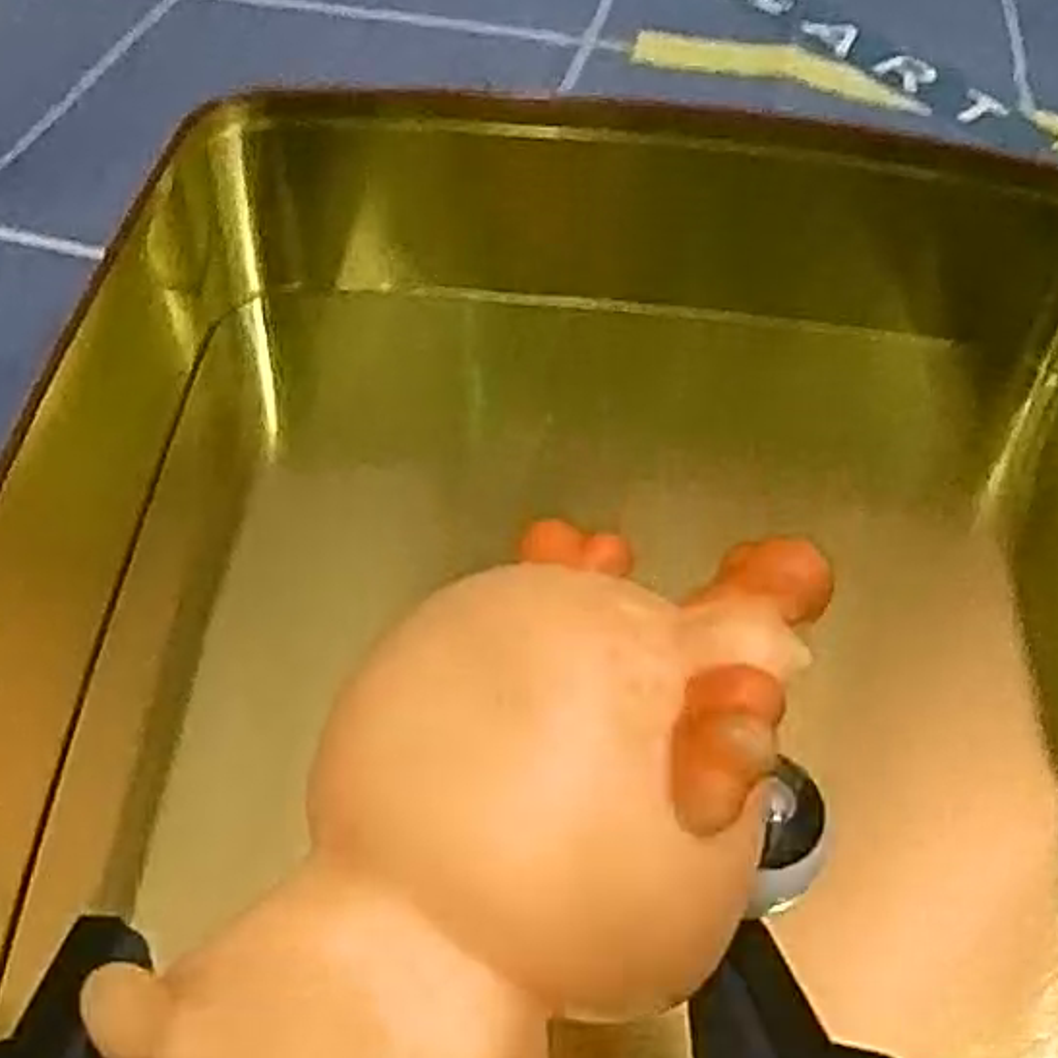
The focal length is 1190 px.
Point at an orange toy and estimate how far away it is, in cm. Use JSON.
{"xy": [538, 782], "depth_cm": 9.7}
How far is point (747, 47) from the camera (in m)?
0.29
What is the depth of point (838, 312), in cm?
21.7
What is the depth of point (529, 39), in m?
0.30
